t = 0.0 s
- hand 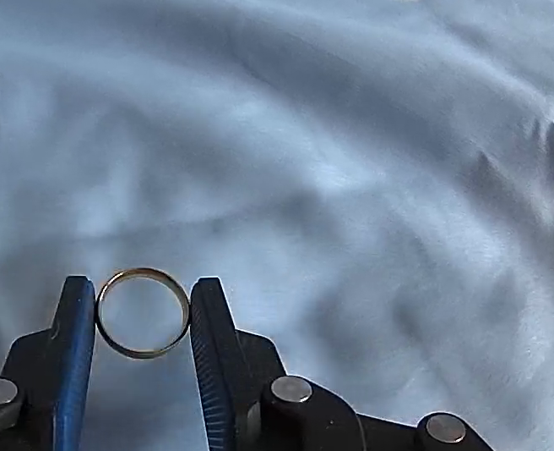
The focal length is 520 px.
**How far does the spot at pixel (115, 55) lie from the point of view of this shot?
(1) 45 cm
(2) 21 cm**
2

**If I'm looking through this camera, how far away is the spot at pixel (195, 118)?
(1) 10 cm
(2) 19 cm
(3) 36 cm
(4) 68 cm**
2

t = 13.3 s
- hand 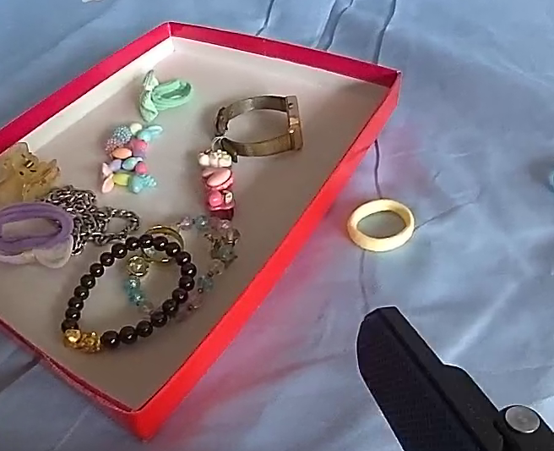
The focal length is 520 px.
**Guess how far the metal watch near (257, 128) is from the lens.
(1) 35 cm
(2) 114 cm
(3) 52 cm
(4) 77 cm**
1

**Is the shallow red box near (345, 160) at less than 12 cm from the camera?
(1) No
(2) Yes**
1

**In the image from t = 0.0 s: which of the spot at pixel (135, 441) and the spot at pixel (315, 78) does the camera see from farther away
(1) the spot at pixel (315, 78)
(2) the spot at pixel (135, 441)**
1

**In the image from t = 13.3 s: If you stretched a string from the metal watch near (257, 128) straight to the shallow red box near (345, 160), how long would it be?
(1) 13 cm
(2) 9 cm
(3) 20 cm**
2

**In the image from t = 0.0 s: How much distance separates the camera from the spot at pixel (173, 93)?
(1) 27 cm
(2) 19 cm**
2

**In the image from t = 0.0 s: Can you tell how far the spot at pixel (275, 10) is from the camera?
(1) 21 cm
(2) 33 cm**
1

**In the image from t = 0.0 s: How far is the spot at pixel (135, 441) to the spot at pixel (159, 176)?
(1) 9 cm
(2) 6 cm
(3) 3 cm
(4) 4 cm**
1

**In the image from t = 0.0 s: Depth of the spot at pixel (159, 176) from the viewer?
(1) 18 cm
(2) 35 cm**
1

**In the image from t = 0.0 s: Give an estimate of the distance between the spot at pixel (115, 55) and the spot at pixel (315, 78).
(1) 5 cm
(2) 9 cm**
2

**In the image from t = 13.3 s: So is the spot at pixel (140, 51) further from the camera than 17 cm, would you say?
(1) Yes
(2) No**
1

